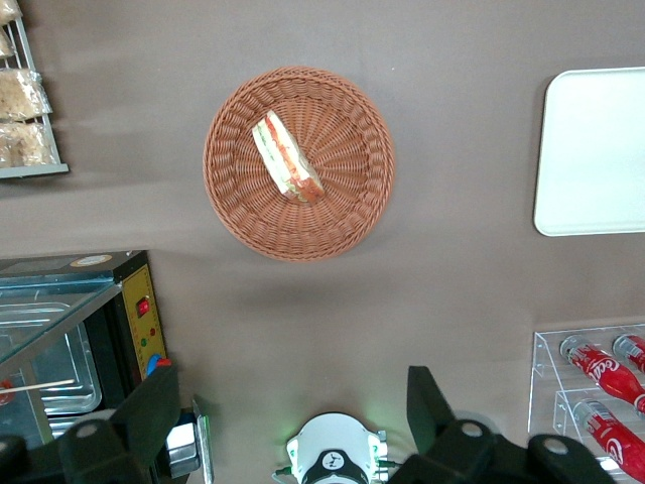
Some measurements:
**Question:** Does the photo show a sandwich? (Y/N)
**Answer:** Y.

